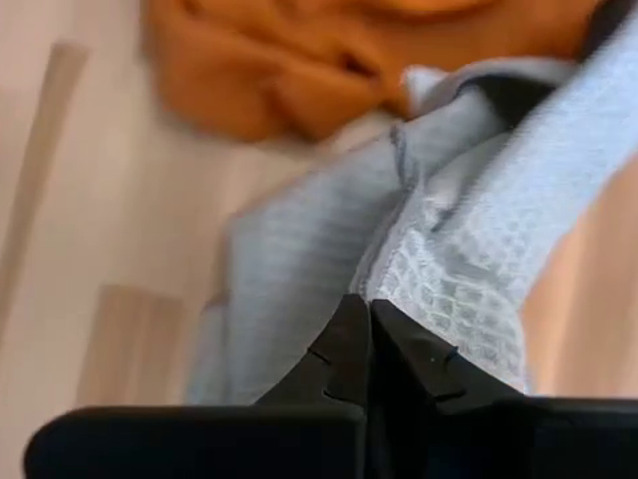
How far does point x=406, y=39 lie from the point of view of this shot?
approx. 20.2 centimeters
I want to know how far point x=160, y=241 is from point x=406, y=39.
approx. 14.7 centimeters
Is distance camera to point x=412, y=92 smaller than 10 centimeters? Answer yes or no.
no
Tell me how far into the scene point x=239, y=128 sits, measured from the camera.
approx. 19.3 centimeters
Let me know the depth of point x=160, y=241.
approx. 19.4 centimeters
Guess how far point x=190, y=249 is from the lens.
approx. 19.5 centimeters
